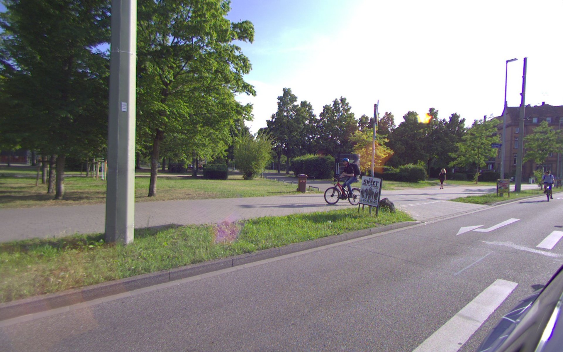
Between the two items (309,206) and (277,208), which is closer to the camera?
(277,208)

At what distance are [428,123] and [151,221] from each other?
58346 mm

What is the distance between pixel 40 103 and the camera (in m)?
8.71

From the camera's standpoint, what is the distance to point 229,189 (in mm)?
14663

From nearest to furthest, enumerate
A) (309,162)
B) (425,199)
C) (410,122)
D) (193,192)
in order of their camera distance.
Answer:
1. (193,192)
2. (425,199)
3. (309,162)
4. (410,122)

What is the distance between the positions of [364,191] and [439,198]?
8.36m

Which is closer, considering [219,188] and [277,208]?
[277,208]

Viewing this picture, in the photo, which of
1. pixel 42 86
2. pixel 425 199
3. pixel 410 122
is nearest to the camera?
pixel 42 86

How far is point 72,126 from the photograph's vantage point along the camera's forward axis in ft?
29.3

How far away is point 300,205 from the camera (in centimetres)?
1025

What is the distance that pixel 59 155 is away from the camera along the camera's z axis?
30.6 feet

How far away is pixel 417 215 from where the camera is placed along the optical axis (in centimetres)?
1003

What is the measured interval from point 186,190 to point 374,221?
370 inches

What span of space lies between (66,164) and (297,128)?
37.9m

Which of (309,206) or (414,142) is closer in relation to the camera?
(309,206)

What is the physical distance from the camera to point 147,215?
24.2 feet

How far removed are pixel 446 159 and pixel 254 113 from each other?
169 ft

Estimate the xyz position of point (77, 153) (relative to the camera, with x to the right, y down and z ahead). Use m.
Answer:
(-6.29, -0.56, 9.13)

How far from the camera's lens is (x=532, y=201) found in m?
16.1

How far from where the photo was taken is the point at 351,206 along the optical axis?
1015 centimetres

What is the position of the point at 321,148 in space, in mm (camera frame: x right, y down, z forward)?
(7913, -4183, 52139)

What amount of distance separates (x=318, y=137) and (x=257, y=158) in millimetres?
24944

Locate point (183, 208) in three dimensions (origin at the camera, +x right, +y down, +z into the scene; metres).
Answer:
(-2.76, 1.00, 8.49)
